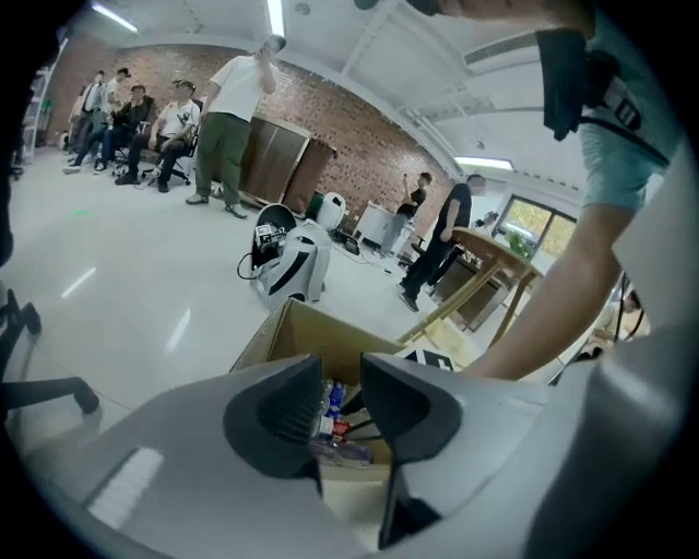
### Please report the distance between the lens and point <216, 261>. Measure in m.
0.80 m

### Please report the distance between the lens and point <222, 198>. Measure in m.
1.66 m

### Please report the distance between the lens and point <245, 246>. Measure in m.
1.08 m

